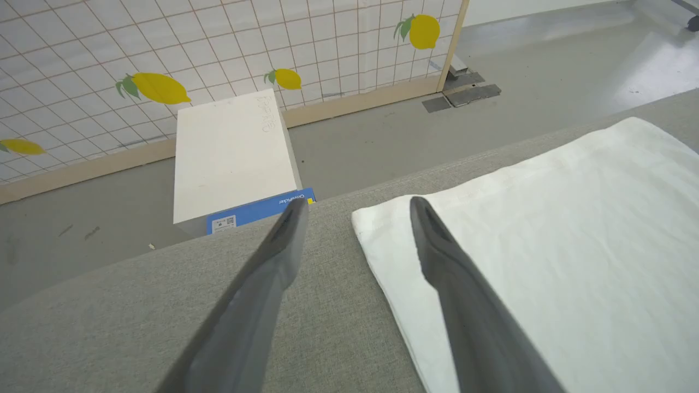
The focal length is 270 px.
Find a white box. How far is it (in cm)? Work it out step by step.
Location: (236, 170)
Opposite edges: (175, 176), (291, 148)
Size in pixels = √((291 − 175)² + (176 − 148)²) = 119 px
Actual size ≈ 23.4 cm
Distance = focal length × actual size / size in pixels = 270 × 23.4 / 119 = 53.1 cm
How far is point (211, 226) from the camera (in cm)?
47.1
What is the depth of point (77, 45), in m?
0.44
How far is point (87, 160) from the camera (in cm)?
64.2
